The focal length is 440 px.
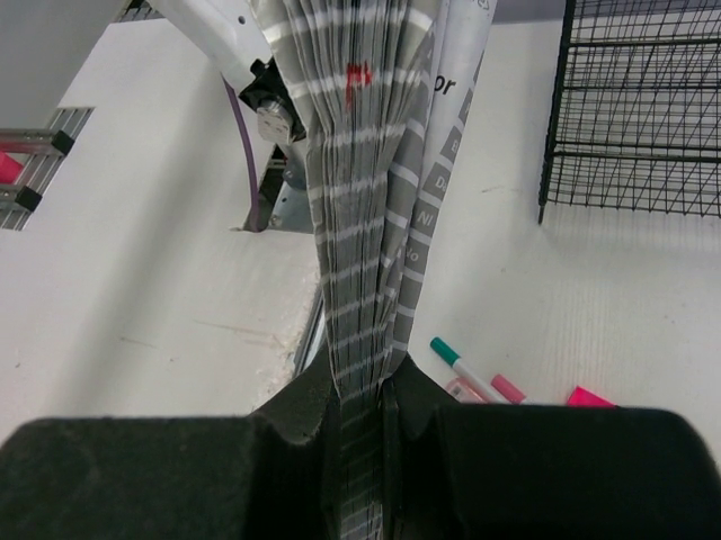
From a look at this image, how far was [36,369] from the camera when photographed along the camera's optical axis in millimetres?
542

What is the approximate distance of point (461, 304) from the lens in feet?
1.43

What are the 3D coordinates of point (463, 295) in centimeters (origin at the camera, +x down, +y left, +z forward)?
(2.2, -9.6, 43.7)

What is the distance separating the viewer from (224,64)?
39.4cm

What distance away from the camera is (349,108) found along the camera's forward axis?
7.3cm

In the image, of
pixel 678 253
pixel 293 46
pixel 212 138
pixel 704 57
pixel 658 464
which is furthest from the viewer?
pixel 212 138

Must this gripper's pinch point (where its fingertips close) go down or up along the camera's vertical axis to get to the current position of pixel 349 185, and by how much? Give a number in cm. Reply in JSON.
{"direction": "up", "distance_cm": 3.9}

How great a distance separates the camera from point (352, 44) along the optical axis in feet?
0.23

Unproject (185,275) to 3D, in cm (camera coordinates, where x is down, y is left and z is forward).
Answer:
(0.2, 22.1, 54.0)

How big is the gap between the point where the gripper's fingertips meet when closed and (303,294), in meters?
0.34

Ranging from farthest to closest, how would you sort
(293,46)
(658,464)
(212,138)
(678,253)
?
1. (212,138)
2. (678,253)
3. (293,46)
4. (658,464)

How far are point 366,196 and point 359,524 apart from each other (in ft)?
0.25

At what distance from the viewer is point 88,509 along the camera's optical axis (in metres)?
0.03

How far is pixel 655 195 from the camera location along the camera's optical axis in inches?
16.74

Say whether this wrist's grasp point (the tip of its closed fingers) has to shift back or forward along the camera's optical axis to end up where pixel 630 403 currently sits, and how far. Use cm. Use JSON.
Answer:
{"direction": "forward", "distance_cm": 21.1}

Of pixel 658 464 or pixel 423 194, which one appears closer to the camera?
pixel 658 464

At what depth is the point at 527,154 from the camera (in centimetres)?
48.4

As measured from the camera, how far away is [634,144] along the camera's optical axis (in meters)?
0.44

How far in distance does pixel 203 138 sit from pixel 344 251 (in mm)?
631

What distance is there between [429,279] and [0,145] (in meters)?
0.79

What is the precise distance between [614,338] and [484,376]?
0.382 feet

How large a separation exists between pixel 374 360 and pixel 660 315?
38.4cm

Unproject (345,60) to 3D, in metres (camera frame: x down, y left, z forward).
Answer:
(-0.034, 0.003, 0.071)

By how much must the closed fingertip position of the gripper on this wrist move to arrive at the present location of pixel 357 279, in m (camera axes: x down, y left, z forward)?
(-0.022, 0.000, -0.064)

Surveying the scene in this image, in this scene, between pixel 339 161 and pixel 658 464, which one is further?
pixel 339 161

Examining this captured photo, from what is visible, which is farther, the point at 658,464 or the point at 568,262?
the point at 568,262

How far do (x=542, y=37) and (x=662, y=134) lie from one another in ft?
0.66
